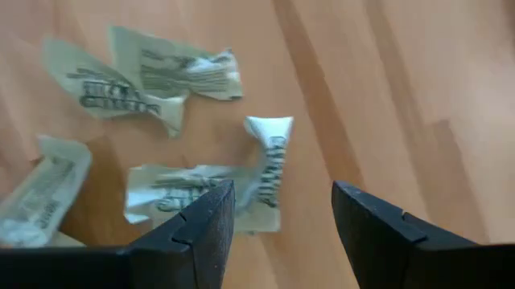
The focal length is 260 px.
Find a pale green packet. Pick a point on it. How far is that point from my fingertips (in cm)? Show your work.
Where the fingertips would meet: pixel (285, 189), depth ≈ 10.9 cm
Pale green packet: pixel (170, 68), depth ≈ 11.3 cm
Forward = object depth - fingertip depth = 11.3 - 10.9 = 0.4 cm
Right of the fingertips ≈ -5.0 cm
Down from the fingertips ≈ -5.2 cm
Straight-line distance = √(forward² + right² + down²) = √(0.4² + (-5.0)² + (-5.2)²) = 7.2 cm
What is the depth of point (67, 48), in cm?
10.5
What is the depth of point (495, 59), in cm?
13.8
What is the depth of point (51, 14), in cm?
12.0
